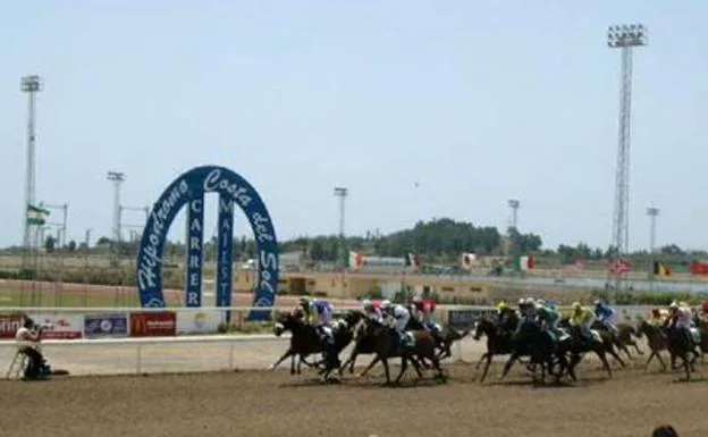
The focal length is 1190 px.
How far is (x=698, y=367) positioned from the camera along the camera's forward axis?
28484 millimetres

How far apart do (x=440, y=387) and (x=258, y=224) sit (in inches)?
646

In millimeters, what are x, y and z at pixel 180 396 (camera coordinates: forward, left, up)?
(19078, 2774, -2856)

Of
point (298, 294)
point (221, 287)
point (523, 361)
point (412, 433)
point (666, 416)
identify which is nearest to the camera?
point (412, 433)

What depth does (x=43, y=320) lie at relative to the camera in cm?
2631

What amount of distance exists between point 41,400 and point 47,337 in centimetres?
790

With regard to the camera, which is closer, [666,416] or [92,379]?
[666,416]

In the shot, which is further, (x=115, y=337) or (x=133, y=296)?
(x=133, y=296)

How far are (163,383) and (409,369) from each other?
641cm

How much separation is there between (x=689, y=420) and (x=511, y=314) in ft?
23.3

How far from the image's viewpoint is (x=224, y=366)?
25.5 m

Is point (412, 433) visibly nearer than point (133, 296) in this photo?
Yes

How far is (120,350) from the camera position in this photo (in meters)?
25.8

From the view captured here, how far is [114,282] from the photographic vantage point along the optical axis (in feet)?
229

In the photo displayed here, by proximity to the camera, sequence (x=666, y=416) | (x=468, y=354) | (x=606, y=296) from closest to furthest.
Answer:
1. (x=666, y=416)
2. (x=468, y=354)
3. (x=606, y=296)

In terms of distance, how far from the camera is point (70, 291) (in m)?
64.2

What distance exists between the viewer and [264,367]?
83.4ft

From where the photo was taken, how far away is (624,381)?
2408cm

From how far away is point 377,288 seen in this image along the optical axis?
225ft

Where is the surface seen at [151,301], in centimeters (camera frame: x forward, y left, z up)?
(3350, 570, -233)

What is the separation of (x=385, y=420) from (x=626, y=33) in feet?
130

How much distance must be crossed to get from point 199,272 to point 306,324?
1254 centimetres

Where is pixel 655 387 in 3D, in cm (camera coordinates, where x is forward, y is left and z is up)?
(2289, -579, -325)
